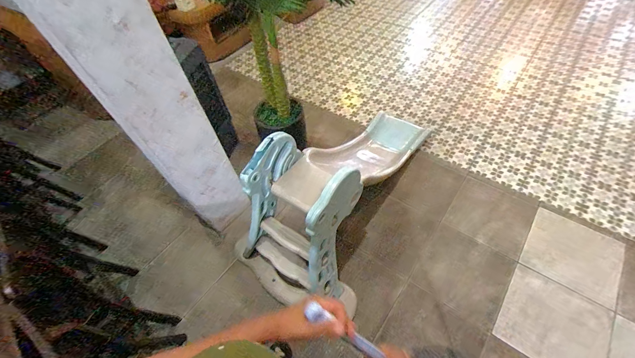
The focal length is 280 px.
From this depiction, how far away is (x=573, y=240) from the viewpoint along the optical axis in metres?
1.426

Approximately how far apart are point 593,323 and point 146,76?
203.7 centimetres

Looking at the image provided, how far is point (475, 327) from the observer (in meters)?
1.263

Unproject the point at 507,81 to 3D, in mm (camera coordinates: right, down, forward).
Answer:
(1525, -783, 2263)

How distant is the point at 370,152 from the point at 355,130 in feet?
1.490

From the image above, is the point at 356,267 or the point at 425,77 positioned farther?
the point at 425,77

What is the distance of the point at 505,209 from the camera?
1.617m

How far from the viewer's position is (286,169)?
1239 mm

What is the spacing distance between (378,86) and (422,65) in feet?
1.588

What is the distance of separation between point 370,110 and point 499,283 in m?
1.400

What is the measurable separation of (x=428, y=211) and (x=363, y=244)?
47.5 centimetres

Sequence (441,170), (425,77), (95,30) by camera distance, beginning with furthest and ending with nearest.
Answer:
(425,77) → (441,170) → (95,30)

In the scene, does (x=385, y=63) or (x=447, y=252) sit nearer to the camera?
(x=447, y=252)

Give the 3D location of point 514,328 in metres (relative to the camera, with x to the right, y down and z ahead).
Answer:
(0.869, 0.660, 1.247)

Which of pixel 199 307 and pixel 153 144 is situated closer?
pixel 153 144

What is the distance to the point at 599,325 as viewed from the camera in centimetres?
121.8

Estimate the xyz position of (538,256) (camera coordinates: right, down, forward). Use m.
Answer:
(1.111, 0.391, 1.417)

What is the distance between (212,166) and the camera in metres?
1.368

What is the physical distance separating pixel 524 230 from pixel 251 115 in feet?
7.552

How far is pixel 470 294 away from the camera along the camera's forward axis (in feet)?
4.443

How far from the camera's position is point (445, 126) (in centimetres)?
200.6

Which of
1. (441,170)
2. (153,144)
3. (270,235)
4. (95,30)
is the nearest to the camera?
(95,30)

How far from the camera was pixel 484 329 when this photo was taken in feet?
4.110
